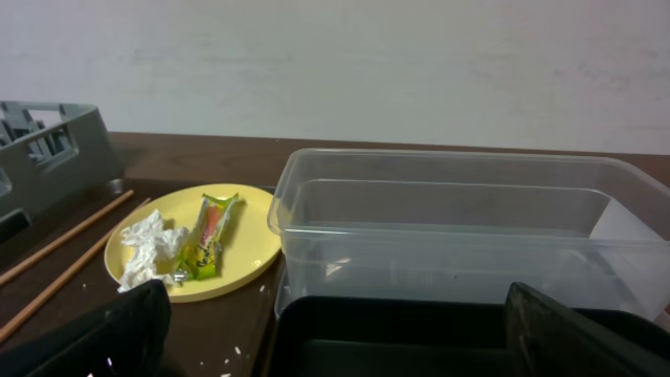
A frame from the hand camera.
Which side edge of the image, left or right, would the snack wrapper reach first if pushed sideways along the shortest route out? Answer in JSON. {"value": "left"}
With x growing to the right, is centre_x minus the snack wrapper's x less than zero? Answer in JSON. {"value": "no"}
